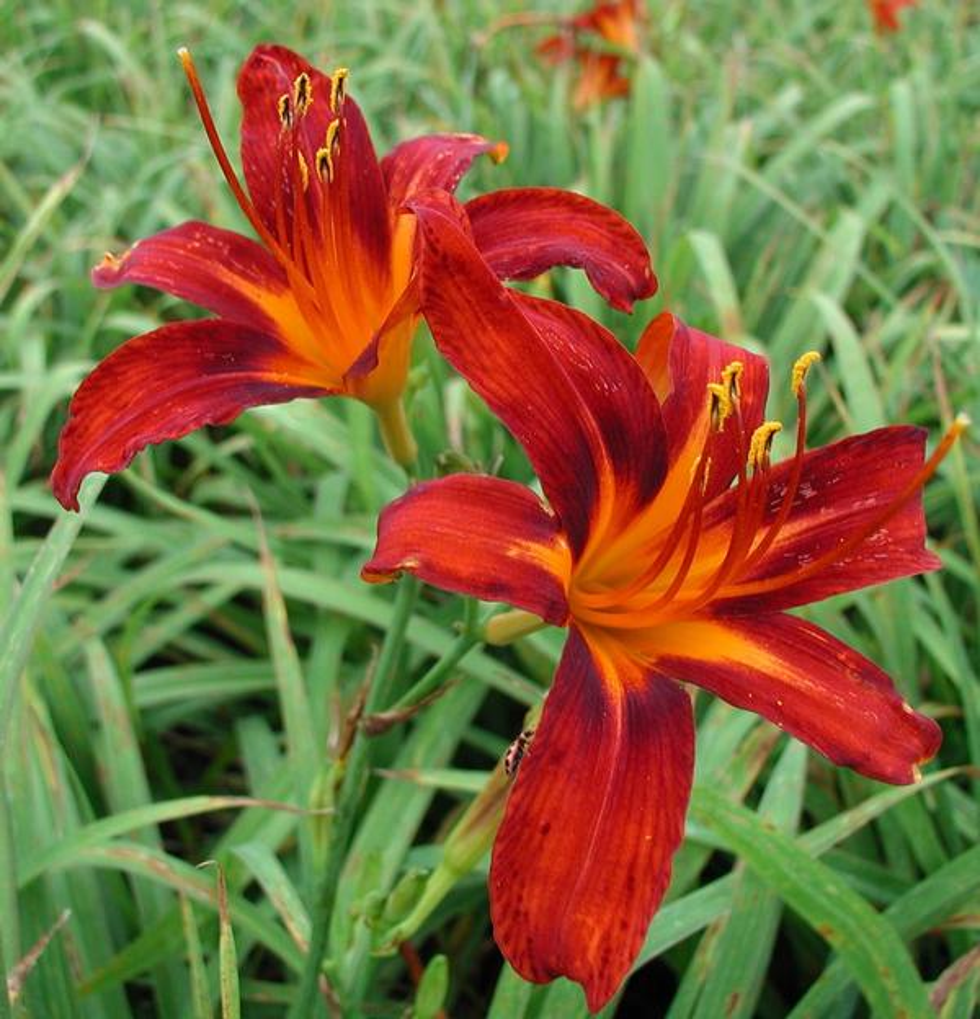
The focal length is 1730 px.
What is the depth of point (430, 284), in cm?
26.5
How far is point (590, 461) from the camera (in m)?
0.28
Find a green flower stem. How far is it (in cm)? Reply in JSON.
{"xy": [351, 805], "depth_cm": 31.8}
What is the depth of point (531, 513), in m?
0.27
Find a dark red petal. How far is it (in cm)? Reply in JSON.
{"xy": [592, 823], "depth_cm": 25.6}
